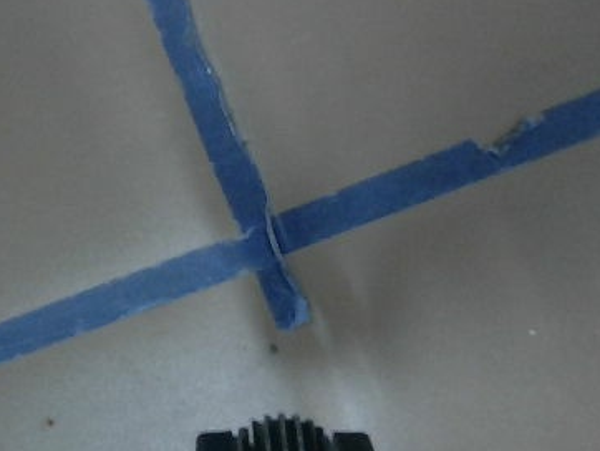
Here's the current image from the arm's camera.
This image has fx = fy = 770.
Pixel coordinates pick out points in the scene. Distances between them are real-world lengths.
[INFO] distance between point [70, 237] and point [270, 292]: 52 mm
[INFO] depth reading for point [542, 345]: 194 mm
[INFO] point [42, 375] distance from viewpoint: 197 mm
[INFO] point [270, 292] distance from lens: 192 mm
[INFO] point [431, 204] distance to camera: 188 mm
